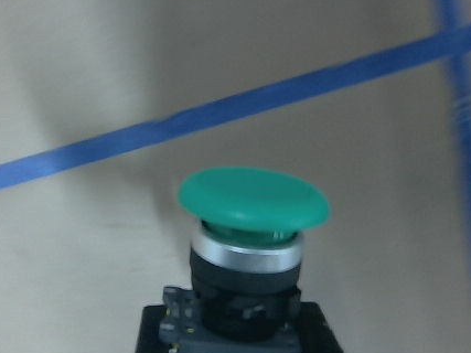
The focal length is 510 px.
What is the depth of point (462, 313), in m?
0.23
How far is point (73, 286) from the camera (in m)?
0.23
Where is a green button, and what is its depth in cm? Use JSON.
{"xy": [264, 204], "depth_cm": 11.8}
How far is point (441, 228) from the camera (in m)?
0.22
